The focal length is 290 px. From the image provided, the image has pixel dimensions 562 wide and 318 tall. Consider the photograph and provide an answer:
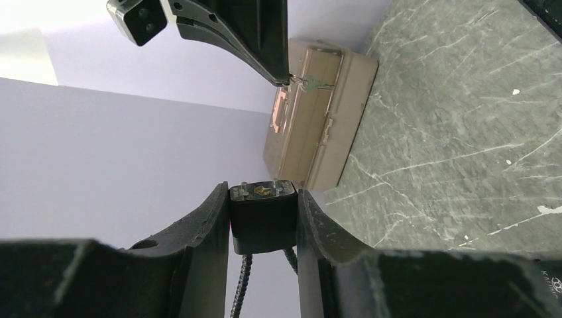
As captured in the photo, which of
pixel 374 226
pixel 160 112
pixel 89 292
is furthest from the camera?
pixel 160 112

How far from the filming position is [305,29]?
2.723ft

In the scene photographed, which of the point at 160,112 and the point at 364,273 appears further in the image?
the point at 160,112

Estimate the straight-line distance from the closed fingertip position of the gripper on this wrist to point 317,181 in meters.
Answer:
0.736

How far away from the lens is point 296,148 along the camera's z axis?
2.661ft

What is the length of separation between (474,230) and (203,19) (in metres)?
0.511

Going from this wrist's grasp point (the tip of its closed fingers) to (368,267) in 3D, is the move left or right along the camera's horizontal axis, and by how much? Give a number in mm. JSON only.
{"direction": "right", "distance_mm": 19}

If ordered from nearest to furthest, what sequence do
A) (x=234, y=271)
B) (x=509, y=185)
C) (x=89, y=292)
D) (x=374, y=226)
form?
(x=89, y=292), (x=509, y=185), (x=374, y=226), (x=234, y=271)

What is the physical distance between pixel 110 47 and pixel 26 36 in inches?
8.00

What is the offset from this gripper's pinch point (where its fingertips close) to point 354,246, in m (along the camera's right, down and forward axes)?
(0.026, 0.006, -0.073)

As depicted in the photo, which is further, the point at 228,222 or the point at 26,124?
the point at 26,124

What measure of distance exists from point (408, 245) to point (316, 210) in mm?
590

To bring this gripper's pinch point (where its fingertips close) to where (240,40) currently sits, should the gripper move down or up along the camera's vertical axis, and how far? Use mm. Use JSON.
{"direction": "up", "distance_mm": 118}

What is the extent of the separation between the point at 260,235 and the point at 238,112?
3.194 ft

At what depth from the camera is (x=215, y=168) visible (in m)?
0.927

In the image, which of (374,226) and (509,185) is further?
(374,226)

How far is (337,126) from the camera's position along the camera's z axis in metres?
0.795

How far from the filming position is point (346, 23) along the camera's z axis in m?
0.827

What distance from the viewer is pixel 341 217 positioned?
87.6cm

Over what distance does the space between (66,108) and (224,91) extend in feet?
1.620

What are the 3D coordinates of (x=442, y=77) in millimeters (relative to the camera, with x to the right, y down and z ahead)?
(320, -164, 560)

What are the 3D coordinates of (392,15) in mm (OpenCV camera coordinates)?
(285, -368, 719)

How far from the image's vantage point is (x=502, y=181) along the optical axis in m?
0.436

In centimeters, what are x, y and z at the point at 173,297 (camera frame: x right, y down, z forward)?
(-2.3, 3.0, 6.1)

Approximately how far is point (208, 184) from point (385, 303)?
888 millimetres

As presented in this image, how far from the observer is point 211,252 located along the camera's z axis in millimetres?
91

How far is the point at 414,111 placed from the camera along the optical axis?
0.624 m
